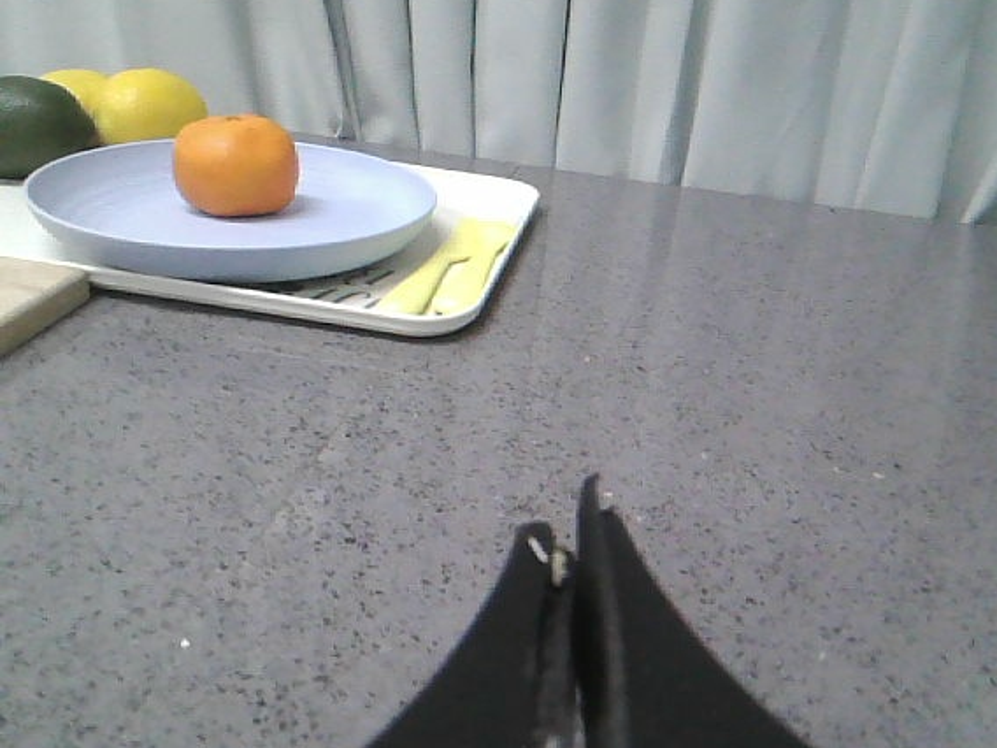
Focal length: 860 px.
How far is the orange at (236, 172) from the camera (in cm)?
50.7
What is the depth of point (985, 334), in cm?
51.6
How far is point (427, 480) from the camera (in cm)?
32.9
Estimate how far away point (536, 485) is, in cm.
33.3
